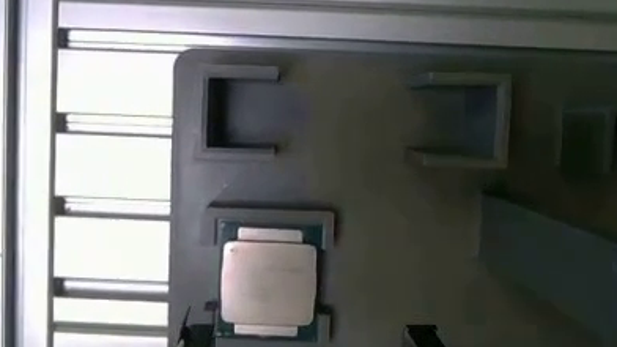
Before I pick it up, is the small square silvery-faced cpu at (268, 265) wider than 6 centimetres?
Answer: No
